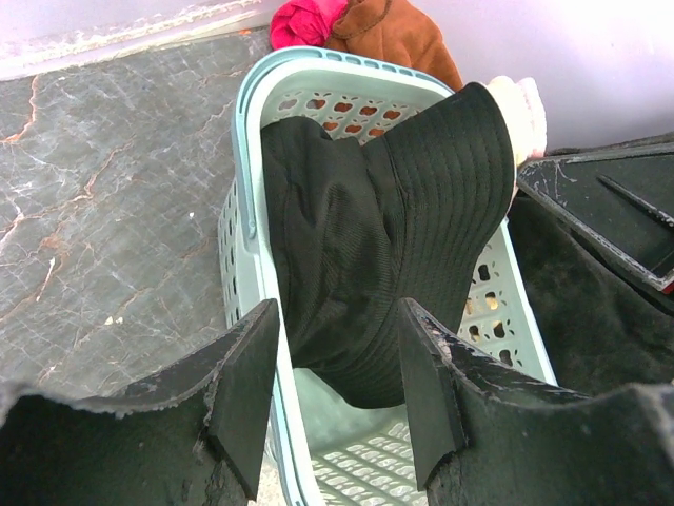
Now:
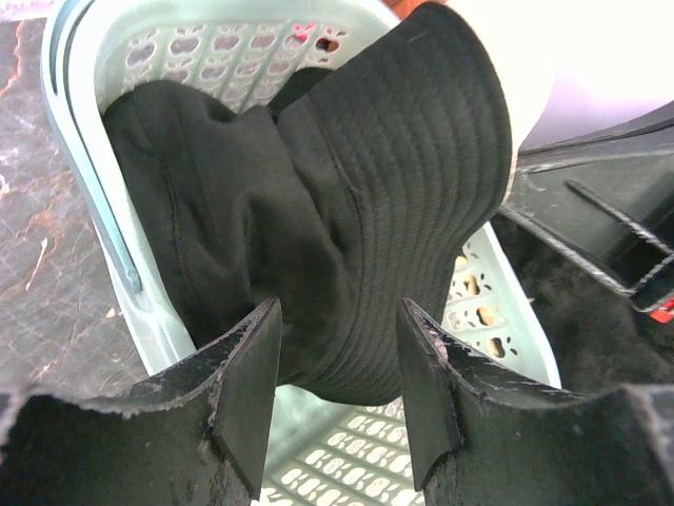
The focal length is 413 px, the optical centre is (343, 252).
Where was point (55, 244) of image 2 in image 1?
[61, 262]
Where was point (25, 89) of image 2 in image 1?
[38, 132]
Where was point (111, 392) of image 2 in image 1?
[107, 391]
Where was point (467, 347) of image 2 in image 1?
on the gripper
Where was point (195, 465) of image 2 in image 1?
on the gripper
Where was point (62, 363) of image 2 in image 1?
[66, 364]
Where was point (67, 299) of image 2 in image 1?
[71, 309]
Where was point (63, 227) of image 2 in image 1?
[69, 247]
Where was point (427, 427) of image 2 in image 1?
on the gripper
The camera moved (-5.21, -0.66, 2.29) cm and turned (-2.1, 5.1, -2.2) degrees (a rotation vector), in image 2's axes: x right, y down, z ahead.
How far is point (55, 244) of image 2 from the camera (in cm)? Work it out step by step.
Same point in image 1: (61, 262)
Lens distortion: small
Corrected for the turn = (61, 262) rotated by (2.1, -5.1, 2.2) degrees = (3, 235)
Disparity in x = 3 − 55 = -52 px
Pixels from centre = 3 − 343 = -340 px
Depth = (focal length × move right − pixels from centre × move ahead) / disparity = (413 × (-5.21) − (-340) × 2.29) / (-52) = (-2151.73 − (-778.6)) / (-52) = -1373.13 / (-52) = 26.4 cm
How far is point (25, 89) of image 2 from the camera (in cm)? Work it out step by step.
Same point in image 1: (38, 132)
Lens distortion: small
Corrected for the turn = (38, 132) rotated by (2.1, -5.1, 2.2) degrees = (-22, 92)
Disparity in x = -22 − 25 = -47 px
Pixels from centre = -22 − 343 = -365 px
Depth = (focal length × move right − pixels from centre × move ahead) / disparity = (413 × (-5.21) − (-365) × 2.29) / (-47) = (-2151.73 − (-835.85)) / (-47) = -1315.88 / (-47) = 28.0 cm
